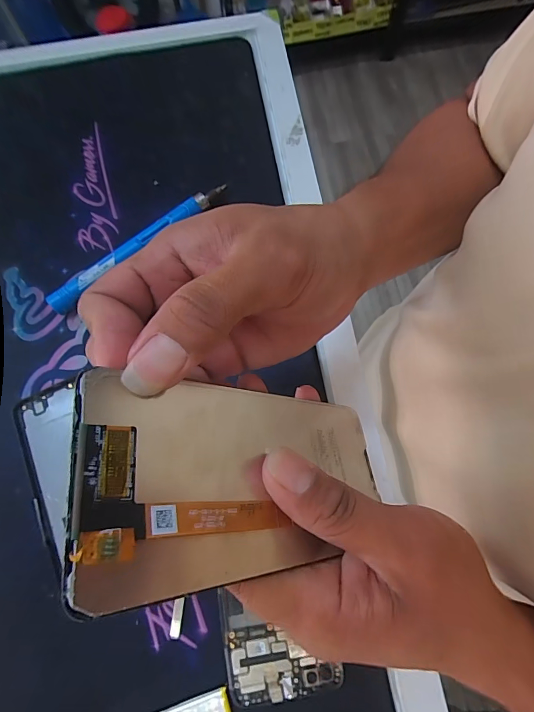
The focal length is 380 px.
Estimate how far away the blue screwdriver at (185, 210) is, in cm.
33.0
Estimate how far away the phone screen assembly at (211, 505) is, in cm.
15.1
